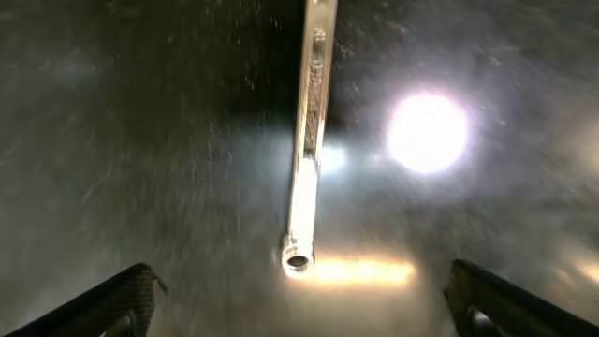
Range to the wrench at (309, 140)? 6.0 in
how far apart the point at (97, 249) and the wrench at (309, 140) 5.7 in
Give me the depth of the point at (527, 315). 2.5 in
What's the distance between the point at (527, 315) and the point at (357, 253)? 4.6 in
